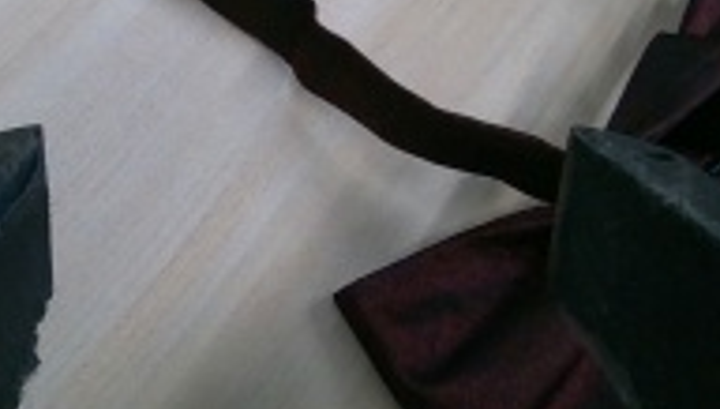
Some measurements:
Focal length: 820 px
### The point at (155, 76) — depth? Tell me briefly.
About 151 mm from the camera.

### If I'm looking through this camera, how far away is the point at (1, 230)? Tell me briefly.
Depth: 78 mm.

### Need the closer of the point at (703, 9) and the point at (421, 140) to the camera. Tell me briefly.
I'd say the point at (421, 140).

### How far would I have to move to get from the point at (421, 140) to the point at (155, 76) in a straight line? Tell me briefly.
roughly 52 mm

### Estimate depth: the point at (710, 106). Tell me briefly.
Roughly 141 mm from the viewpoint.

### Let me check the distance from the point at (710, 106) to the point at (703, 9). Tell me briefly.
Roughly 43 mm.

### Not the pixel distance, the real one: how far is the point at (463, 275) from the point at (1, 230)? Tell me briefly.
Around 86 mm, point to point.

